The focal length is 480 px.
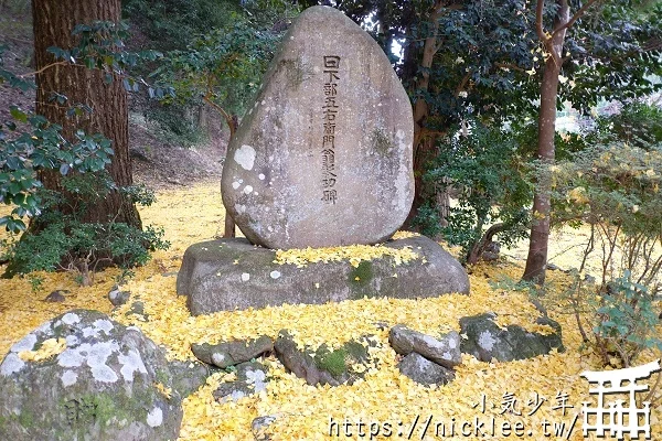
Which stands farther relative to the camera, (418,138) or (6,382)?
(418,138)

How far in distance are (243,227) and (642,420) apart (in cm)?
375

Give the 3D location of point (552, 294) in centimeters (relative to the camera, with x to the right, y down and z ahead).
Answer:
(190, 64, 410)

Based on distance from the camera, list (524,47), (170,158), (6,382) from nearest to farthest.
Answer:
(6,382)
(524,47)
(170,158)

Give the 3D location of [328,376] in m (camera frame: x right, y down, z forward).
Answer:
(-0.02, 1.23, 3.78)

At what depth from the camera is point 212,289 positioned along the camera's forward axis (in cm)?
447

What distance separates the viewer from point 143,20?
13914 millimetres

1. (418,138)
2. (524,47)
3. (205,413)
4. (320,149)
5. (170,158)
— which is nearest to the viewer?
(205,413)

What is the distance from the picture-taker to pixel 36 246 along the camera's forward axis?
5.06m

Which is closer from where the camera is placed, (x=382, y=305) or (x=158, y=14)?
(x=382, y=305)

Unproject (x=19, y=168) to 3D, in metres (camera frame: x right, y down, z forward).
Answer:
(-1.80, -0.30, 2.77)

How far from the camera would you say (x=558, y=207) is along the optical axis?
455cm

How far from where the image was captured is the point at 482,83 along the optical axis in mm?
6562

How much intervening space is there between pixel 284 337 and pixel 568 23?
4.35 metres

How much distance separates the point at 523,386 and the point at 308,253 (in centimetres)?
233

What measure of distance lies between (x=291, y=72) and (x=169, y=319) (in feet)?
8.89

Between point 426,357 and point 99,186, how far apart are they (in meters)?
4.17

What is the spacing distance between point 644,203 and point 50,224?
5.84m

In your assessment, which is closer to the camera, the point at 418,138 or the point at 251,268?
the point at 251,268

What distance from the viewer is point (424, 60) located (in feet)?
23.5

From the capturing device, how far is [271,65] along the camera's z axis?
16.1 feet

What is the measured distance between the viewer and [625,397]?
3.48 m

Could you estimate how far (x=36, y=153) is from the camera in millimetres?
2939
